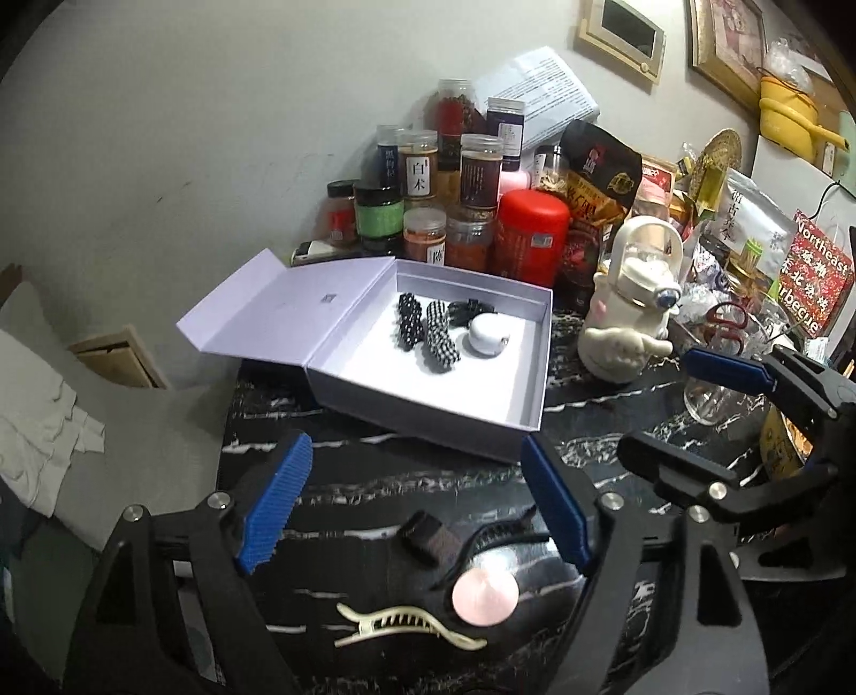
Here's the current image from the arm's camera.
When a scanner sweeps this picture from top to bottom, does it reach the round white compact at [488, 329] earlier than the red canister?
No
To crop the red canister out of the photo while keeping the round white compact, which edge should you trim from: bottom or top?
Top
